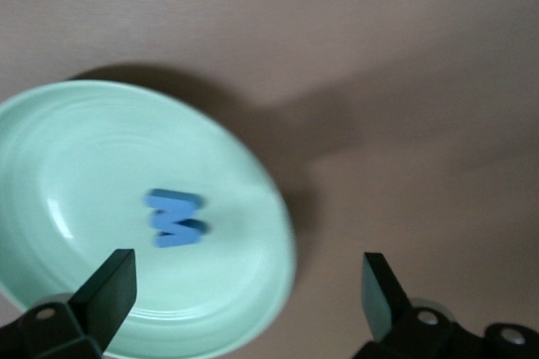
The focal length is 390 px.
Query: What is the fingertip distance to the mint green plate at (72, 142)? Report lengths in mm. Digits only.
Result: 136
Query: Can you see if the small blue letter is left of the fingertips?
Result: yes
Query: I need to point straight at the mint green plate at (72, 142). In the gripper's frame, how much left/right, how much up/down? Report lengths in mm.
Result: left 109, up 47
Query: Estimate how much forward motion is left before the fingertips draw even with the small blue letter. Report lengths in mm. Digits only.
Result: 66
